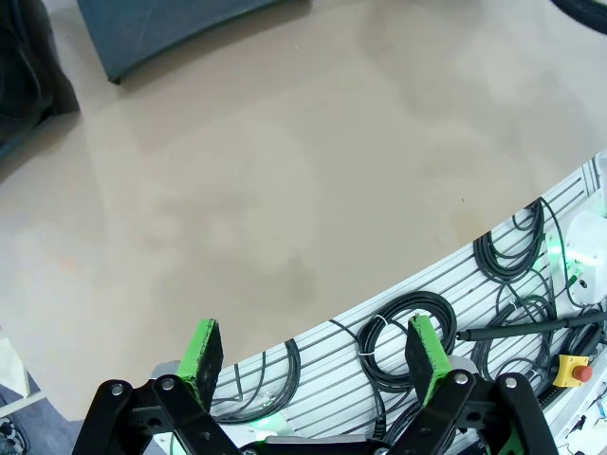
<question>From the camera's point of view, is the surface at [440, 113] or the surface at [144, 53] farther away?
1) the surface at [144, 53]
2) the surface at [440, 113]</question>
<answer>2) the surface at [440, 113]</answer>
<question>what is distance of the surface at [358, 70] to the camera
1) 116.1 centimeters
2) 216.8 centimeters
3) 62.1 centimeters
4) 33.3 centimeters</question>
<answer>4) 33.3 centimeters</answer>
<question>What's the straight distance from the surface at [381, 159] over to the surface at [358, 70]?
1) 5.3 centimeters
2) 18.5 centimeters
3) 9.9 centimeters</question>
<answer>3) 9.9 centimeters</answer>
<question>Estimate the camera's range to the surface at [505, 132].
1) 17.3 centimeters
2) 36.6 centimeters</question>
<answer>2) 36.6 centimeters</answer>
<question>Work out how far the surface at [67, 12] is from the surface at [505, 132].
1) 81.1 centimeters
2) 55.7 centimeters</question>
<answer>2) 55.7 centimeters</answer>
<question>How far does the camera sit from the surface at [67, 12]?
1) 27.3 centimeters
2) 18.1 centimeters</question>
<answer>1) 27.3 centimeters</answer>
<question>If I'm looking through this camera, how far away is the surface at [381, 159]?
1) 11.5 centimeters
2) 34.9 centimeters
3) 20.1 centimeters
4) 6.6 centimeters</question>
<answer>2) 34.9 centimeters</answer>
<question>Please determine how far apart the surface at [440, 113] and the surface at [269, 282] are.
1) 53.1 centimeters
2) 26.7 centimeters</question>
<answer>2) 26.7 centimeters</answer>
